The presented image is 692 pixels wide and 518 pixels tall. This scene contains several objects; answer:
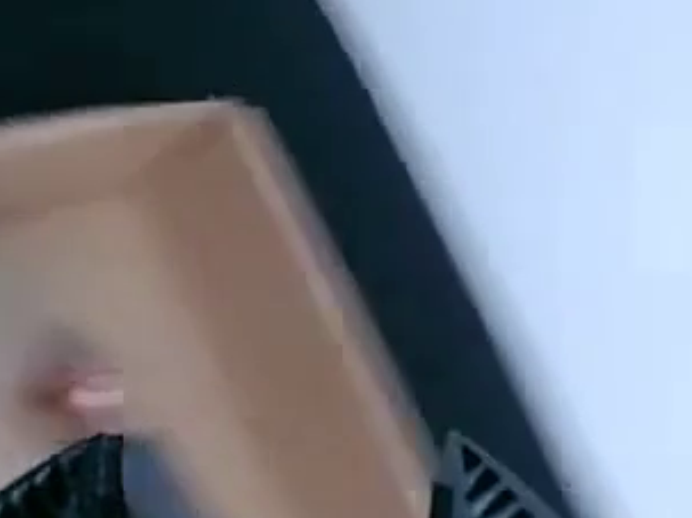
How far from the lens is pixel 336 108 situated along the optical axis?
0.404 meters

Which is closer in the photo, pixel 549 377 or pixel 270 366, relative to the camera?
pixel 270 366

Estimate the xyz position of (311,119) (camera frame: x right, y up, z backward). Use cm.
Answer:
(-1.3, 5.2, -38.6)

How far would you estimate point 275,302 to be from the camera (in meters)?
0.269

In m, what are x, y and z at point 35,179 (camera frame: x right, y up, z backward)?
(-0.073, 0.019, -0.239)

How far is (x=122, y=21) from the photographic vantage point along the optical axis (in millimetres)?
326

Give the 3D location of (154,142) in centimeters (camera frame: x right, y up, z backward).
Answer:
(-4.9, 3.0, -26.3)

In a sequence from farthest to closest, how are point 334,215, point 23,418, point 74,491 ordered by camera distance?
point 334,215
point 23,418
point 74,491

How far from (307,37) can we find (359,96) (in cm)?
3.2

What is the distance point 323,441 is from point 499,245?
17.0cm

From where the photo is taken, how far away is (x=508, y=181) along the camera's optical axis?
0.410m

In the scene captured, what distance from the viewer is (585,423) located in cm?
42.2

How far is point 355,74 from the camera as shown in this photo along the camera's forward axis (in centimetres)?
42.7

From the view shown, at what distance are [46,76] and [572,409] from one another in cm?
24.7

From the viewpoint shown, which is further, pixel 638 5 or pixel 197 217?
pixel 638 5

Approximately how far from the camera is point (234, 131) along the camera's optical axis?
0.855ft

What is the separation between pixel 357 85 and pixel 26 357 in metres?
0.222

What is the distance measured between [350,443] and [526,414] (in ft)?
0.530

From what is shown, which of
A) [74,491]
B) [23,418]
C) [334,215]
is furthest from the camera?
[334,215]

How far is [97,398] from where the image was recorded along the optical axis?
9.76 inches

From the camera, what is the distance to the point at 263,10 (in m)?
0.394

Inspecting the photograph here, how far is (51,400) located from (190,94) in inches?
5.30

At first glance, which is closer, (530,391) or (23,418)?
(23,418)
